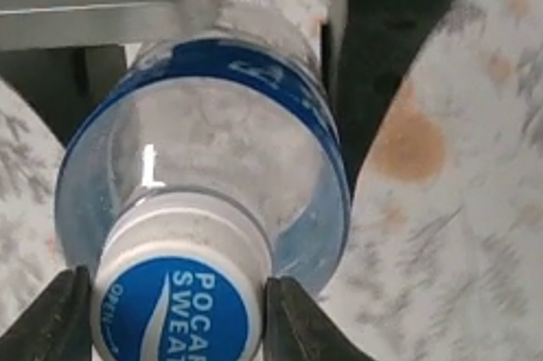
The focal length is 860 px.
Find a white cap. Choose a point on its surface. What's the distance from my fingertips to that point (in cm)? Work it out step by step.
Where the fingertips would meet: pixel (182, 293), depth ≈ 14.9 cm
White cap: pixel (185, 257), depth ≈ 13.8 cm
Ahead = object depth − fingertip depth = 13.8 − 14.9 = -1.1 cm
Right of the fingertips ≈ 0.1 cm
Down from the fingertips ≈ -0.7 cm
Straight-line distance = √(ahead² + right² + down²) = √((-1.1)² + 0.1² + (-0.7)²) = 1.3 cm
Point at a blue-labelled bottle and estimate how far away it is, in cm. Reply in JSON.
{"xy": [200, 184], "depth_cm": 16.1}
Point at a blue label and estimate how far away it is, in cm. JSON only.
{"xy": [176, 327], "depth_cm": 11.6}
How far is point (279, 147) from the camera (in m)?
0.178
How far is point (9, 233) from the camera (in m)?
0.471
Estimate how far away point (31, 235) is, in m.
0.471
